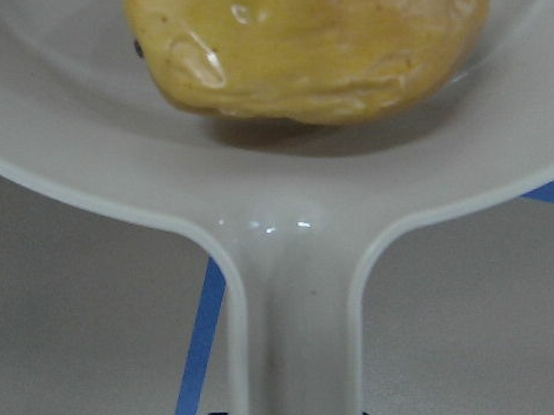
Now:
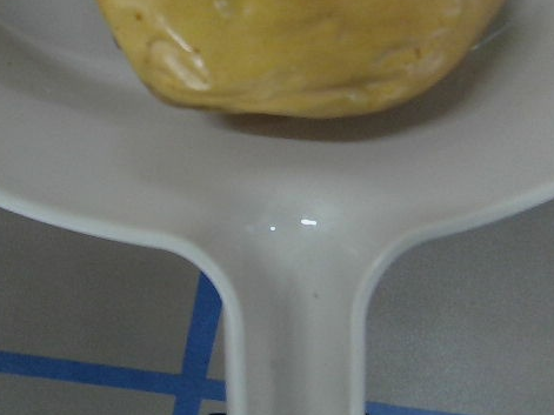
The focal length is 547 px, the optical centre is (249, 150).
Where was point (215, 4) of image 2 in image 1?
moved
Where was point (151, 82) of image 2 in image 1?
moved
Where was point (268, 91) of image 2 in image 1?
moved
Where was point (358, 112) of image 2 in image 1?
moved
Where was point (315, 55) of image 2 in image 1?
moved
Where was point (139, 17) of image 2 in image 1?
moved
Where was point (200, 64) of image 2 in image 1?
moved
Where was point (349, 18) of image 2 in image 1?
moved
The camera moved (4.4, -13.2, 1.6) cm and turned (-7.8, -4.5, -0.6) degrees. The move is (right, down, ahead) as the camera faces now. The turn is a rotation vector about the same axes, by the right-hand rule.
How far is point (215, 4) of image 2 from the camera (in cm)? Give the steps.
In image 1: it moved, so can't triangulate
Depth ≈ 11.7 cm
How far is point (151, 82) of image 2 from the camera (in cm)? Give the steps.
In image 1: it moved, so can't triangulate
Depth ≈ 12.7 cm
